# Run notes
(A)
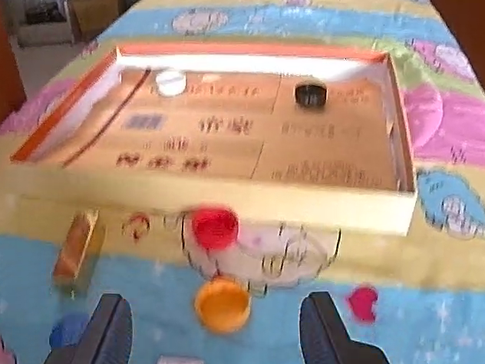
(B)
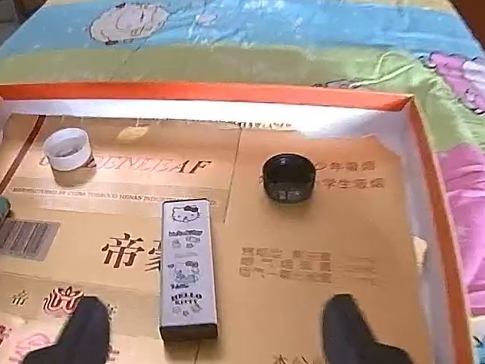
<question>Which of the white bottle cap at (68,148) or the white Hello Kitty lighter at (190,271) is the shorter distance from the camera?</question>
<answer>The white Hello Kitty lighter.</answer>
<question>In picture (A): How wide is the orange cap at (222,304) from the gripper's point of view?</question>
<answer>~3.3 cm.</answer>
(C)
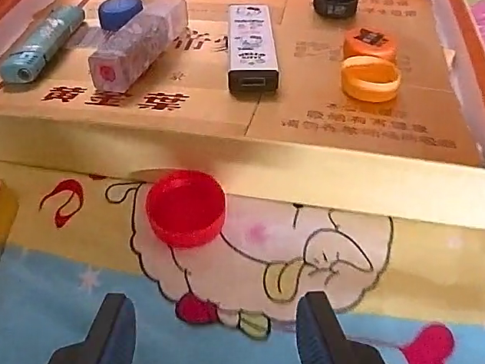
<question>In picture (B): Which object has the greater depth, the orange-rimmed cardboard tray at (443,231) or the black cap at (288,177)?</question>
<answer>The black cap.</answer>
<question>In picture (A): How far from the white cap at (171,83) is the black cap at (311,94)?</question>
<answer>~14.1 cm.</answer>
